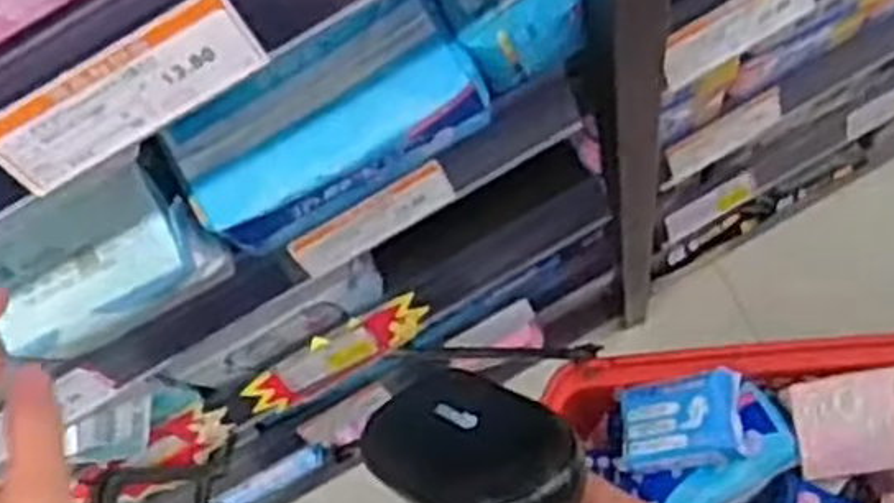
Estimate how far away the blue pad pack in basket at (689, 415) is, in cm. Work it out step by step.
Edge pixels: (619, 422), (742, 422)
True size ~ 12.6 cm
Apparent size = 742 - 619 = 123 px
Focal length ~ 1120 px
Distance = focal length * true size / apparent size = 1120 * 12.6 / 123 = 114.7 cm
